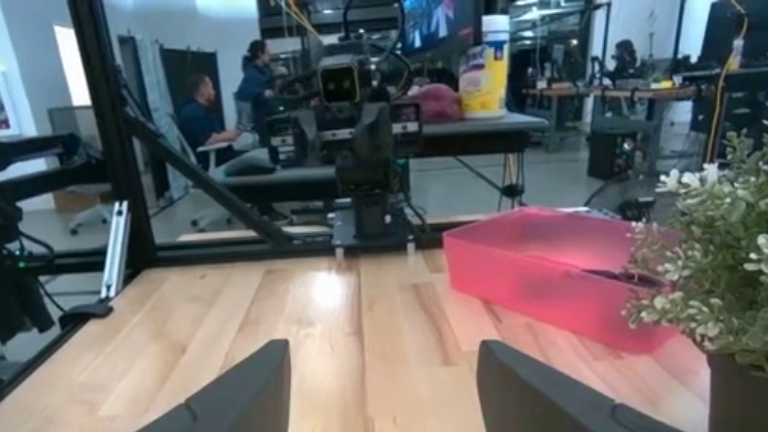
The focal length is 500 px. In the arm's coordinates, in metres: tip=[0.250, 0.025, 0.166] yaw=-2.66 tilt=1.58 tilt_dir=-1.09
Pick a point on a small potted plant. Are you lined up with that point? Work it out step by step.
Small potted plant: at (739, 253)
Going straight down, the gripper lands: below the picture
Gap right in the picture: about 0.185 m
Gap up in the picture: about 0.137 m
Picture right, in the arm's axes = (cos(yaw), sin(yaw)) = (cos(-2.66), sin(-2.66)) = (-0.886, -0.463)
Picture up, in the arm's axes = (-sin(yaw), cos(yaw)) = (0.463, -0.886)
Move = gap right * picture right + gap up * picture up = 0.185 * (-0.886, -0.463) + 0.137 * (0.463, -0.886) = (-0.100, -0.207) m
Target = tip + move = (0.250, 0.025) + (-0.100, -0.207) = (0.150, -0.182) m
Length of the move = sqrt((-0.100)^2 + (-0.207)^2) = 0.230 m
Lined up (within 0.02 m)? 0.230 >= 0.02, so no
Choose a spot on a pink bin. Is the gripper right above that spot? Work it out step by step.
Pink bin: at (504, 253)
Going straight down, the gripper lands: below the picture
Gap right in the picture: about 0.152 m
Gap up in the picture: about 0.401 m
Picture right, in the arm's axes = (cos(yaw), sin(yaw)) = (cos(-2.66), sin(-2.66)) = (-0.886, -0.463)
Picture up, in the arm's axes = (-sin(yaw), cos(yaw)) = (0.463, -0.886)
Move = gap right * picture right + gap up * picture up = 0.152 * (-0.886, -0.463) + 0.401 * (0.463, -0.886) = (0.051, -0.426) m
Target = tip + move = (0.250, 0.025) + (0.051, -0.426) = (0.301, -0.401) m
Length of the move = sqrt(0.051^2 + (-0.426)^2) = 0.429 m
Lined up (within 0.02 m)? 0.429 >= 0.02, so no
